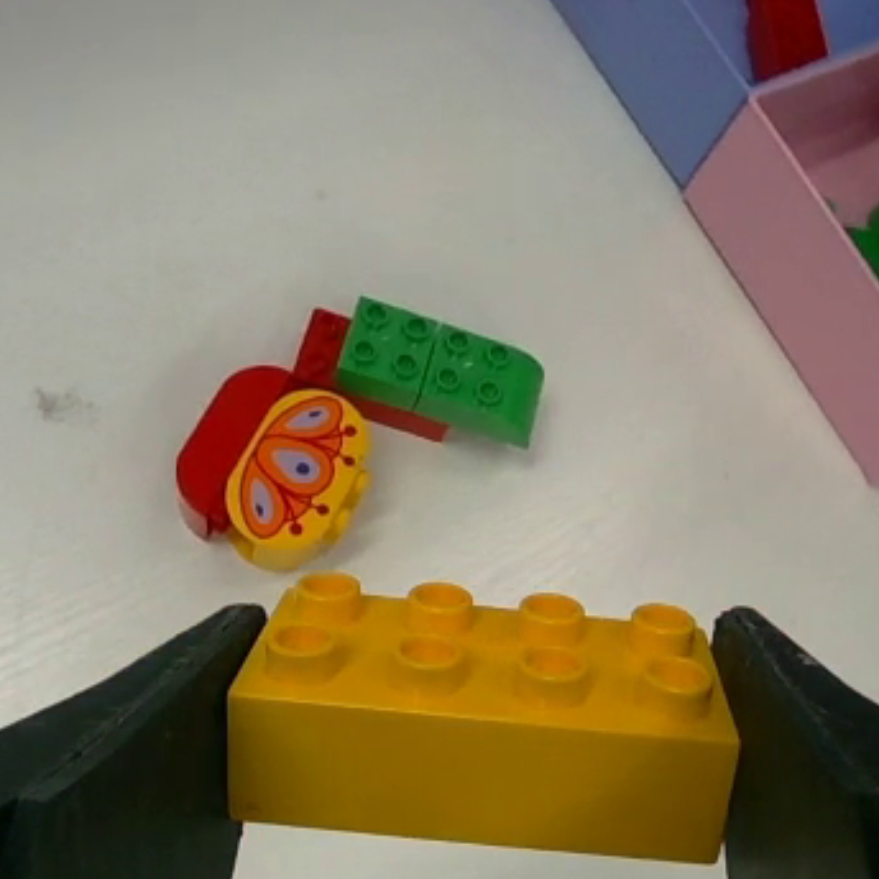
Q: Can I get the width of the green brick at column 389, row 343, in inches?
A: roughly 1.2 in
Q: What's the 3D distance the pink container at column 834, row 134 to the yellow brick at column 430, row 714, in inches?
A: roughly 18.7 in
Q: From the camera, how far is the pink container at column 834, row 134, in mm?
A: roughly 503 mm
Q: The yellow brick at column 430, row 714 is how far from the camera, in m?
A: roughly 0.119 m
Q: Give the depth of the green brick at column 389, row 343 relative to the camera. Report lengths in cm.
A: roughly 36.8 cm
